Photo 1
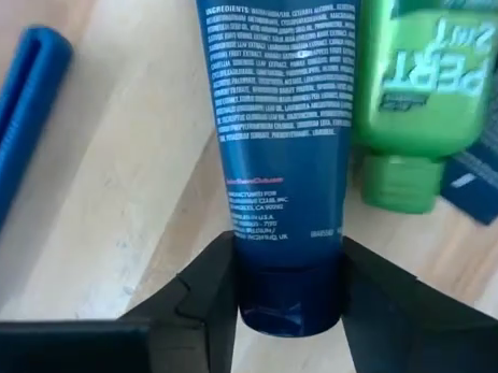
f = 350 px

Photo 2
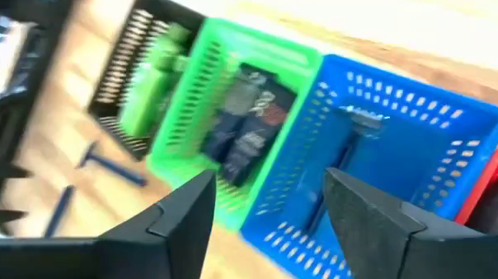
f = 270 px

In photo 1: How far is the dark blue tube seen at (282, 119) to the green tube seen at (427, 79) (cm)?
3.9
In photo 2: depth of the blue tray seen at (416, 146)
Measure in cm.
20.6
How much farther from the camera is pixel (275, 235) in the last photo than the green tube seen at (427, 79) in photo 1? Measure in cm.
13.4
